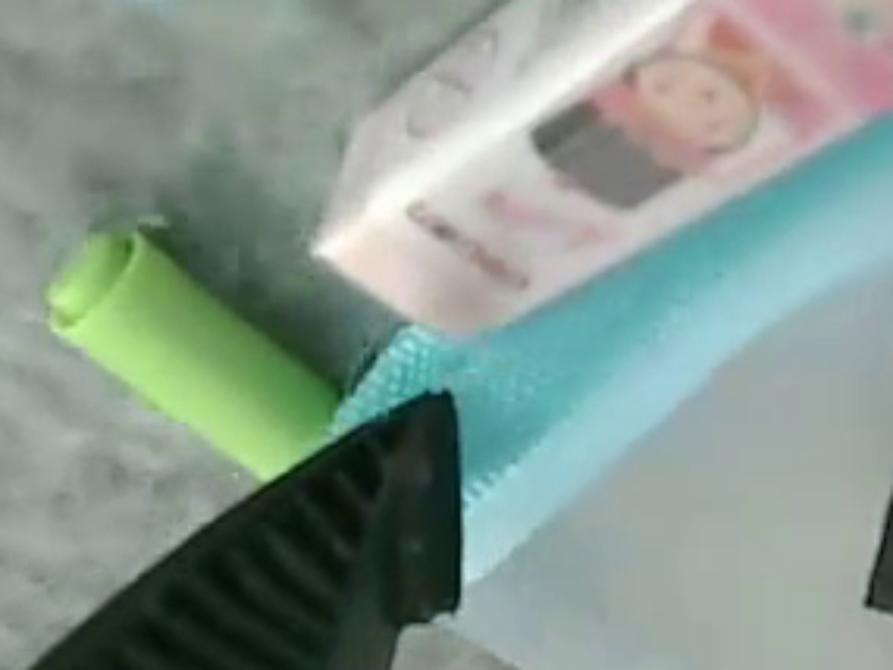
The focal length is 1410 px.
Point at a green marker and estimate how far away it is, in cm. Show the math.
Position in the image: (123, 302)
Edges: (153, 406), (229, 311)
Size in pixels = sqrt((229 - 153)^2 + (406 - 311)^2) = 122 px
True size ≈ 1.1 cm
Distance from the camera = focal length * true size / size in pixels = 1410 * 1.1 / 122 = 12.7 cm
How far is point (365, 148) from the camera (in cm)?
10.7
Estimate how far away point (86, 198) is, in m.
0.122
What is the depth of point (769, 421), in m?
0.139
